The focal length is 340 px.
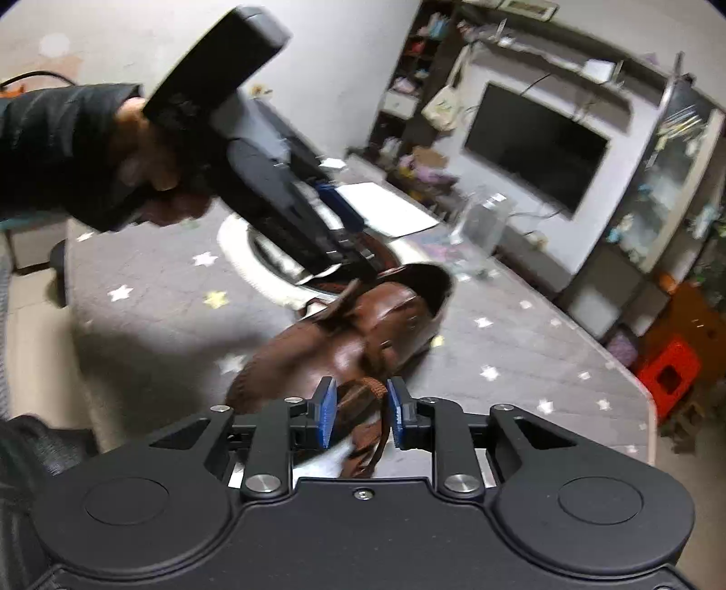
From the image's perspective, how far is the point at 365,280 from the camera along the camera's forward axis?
0.229 meters

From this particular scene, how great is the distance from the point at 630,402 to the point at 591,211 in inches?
75.90

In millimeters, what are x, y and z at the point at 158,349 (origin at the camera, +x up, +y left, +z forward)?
(-41, 173, 247)

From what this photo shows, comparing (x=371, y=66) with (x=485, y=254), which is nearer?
(x=485, y=254)

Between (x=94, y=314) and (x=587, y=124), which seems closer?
(x=94, y=314)

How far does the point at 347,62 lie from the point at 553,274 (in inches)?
79.77

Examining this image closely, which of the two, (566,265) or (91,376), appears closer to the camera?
(91,376)

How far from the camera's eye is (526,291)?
0.589 metres

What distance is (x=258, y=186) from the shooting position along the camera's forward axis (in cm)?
14.5

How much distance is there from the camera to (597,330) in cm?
189.1

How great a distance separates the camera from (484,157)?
2285mm

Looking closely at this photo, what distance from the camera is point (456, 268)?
21.83 inches

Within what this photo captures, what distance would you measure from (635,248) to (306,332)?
1999 millimetres

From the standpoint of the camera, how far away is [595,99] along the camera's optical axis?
1559 millimetres

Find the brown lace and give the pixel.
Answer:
(374, 386)

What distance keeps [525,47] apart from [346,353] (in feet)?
8.123

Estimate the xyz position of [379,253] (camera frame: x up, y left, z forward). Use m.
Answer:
(0.072, -0.024, 0.509)

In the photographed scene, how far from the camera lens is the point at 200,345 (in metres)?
0.269

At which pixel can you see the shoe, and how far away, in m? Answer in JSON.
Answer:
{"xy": [345, 345], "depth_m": 0.240}
